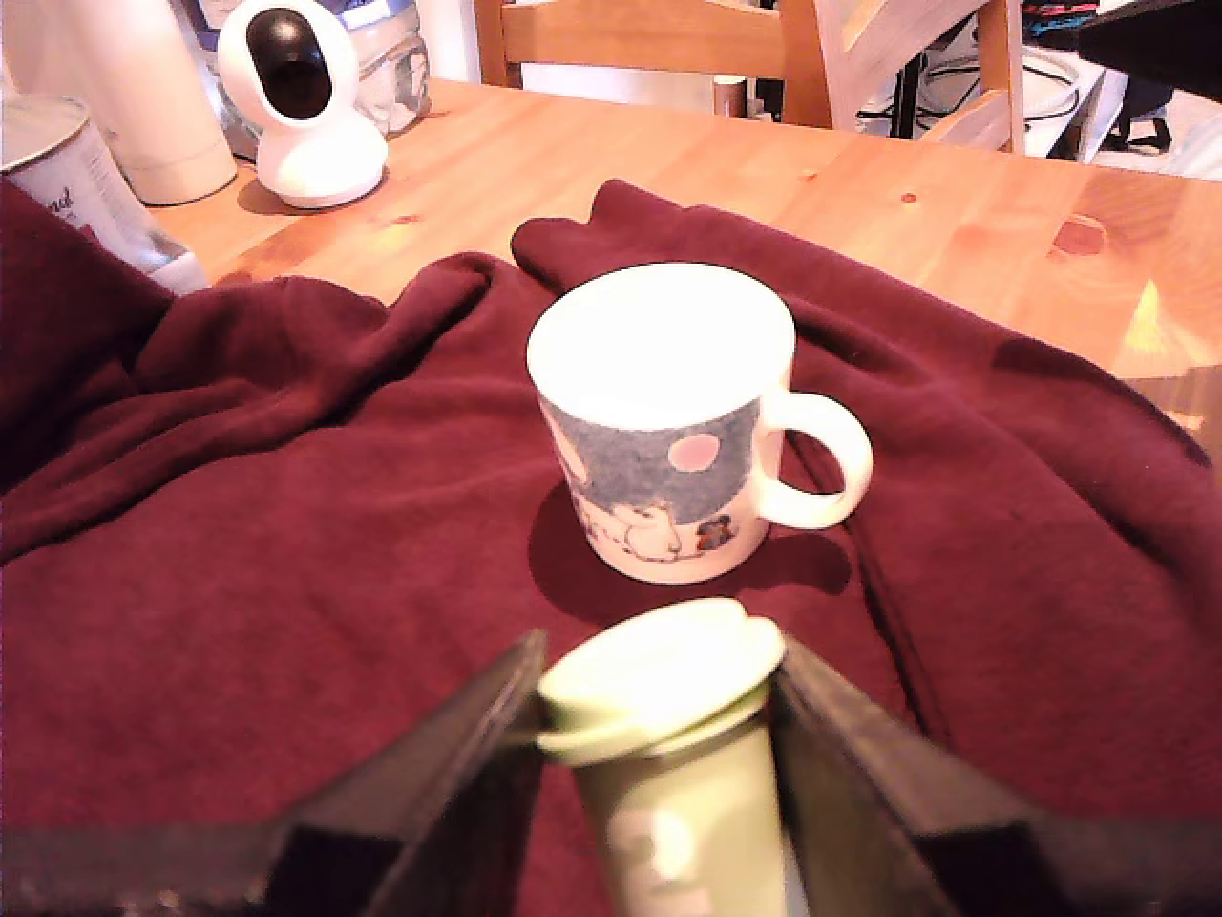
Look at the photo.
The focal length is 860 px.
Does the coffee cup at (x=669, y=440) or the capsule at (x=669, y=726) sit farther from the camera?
coffee cup

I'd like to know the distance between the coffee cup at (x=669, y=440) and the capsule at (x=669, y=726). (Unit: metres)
0.147

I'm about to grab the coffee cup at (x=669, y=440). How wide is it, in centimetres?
7.7

